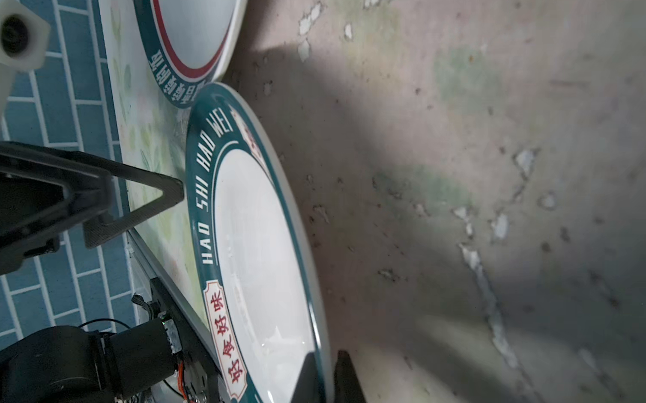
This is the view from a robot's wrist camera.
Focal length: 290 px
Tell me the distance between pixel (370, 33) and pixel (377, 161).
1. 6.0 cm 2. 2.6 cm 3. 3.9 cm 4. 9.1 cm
3.
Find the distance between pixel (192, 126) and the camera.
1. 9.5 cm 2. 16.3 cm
2.
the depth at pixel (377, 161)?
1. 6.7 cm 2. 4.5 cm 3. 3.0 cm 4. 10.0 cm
4.
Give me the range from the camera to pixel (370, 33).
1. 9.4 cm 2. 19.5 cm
1.
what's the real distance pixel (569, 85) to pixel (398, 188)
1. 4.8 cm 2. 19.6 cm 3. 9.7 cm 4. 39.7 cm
1.
